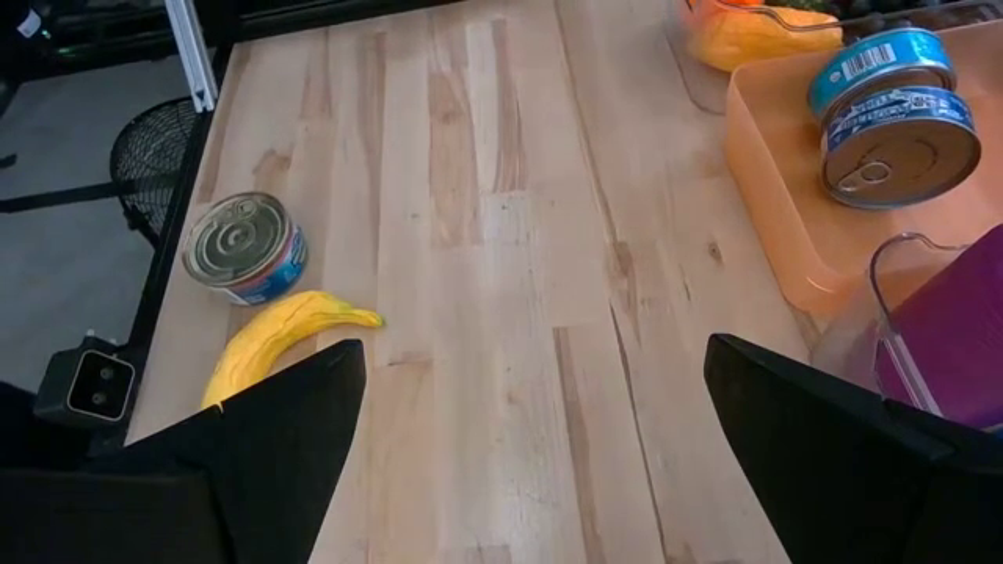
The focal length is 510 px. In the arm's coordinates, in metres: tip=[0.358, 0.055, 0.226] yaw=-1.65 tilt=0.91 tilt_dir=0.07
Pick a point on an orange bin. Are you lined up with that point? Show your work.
Orange bin: pixel (840, 227)
Where the gripper would land if lowered vertically: (588, 506)
Error right in the image ≈ 0.201 m
Error up in the image ≈ 0.184 m
Image right, in the arm's axes = (cos(yaw), sin(yaw)) = (cos(-1.65), sin(-1.65)) = (-0.079, -0.997)
Image up, in the arm's axes = (-sin(yaw), cos(yaw)) = (0.997, -0.079)
Move = error right × image right + error up × image up = 0.201 × (-0.079, -0.997) + 0.184 × (0.997, -0.079) = (0.168, -0.215) m
New position = tip + move = (0.358, 0.055) + (0.168, -0.215) = (0.526, -0.160) m
Distance to move = √(0.168² + (-0.215)²) = 0.273 m
Lined up (within 0.02 m)? 0.273 ≥ 0.02, so no
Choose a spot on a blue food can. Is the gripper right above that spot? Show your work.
Blue food can: pixel (900, 57)
Where the gripper would land if lowered vertically: (588, 506)
Error right in the image ≈ 0.232 m
Error up in the image ≈ 0.260 m
Image right, in the arm's axes = (cos(yaw), sin(yaw)) = (cos(-1.65), sin(-1.65)) = (-0.079, -0.997)
Image up, in the arm's axes = (-sin(yaw), cos(yaw)) = (0.997, -0.079)
Move = error right × image right + error up × image up = 0.232 × (-0.079, -0.997) + 0.260 × (0.997, -0.079) = (0.241, -0.252) m
New position = tip + move = (0.358, 0.055) + (0.241, -0.252) = (0.599, -0.197) m
Distance to move = √(0.241² + (-0.252)²) = 0.349 m
Lined up (within 0.02 m)? 0.349 ≥ 0.02, so no
